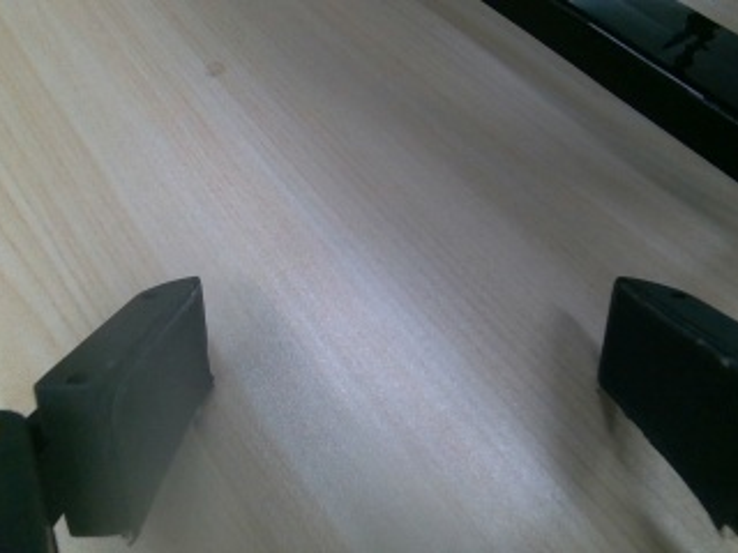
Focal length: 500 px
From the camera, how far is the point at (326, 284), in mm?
112 mm
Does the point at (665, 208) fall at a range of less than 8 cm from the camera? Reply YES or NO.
NO
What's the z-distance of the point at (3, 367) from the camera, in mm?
103 mm
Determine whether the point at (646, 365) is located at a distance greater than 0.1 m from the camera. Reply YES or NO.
NO
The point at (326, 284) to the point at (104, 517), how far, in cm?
6 cm
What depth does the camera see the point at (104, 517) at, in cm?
6 cm
